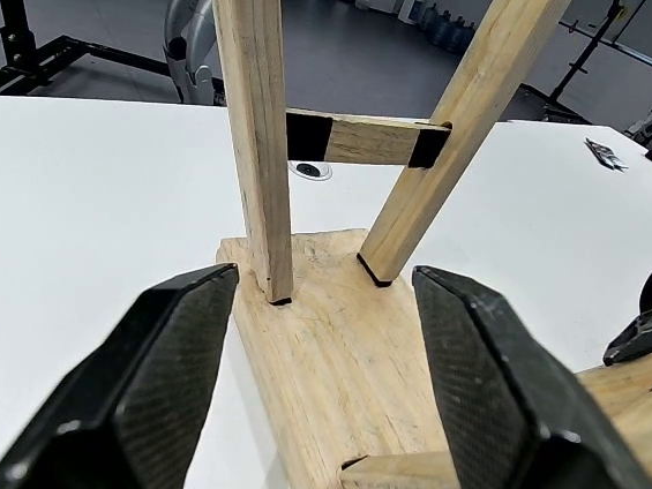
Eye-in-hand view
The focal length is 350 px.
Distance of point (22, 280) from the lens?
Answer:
~8.6 in
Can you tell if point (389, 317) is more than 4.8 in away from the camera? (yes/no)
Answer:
yes
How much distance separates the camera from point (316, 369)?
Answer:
~7.9 in
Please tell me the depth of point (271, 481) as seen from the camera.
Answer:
~7.0 in
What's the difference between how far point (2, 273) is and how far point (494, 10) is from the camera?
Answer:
~1.6 in
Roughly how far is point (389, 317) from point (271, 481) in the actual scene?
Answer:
~4.9 in
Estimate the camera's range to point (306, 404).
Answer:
~7.3 in
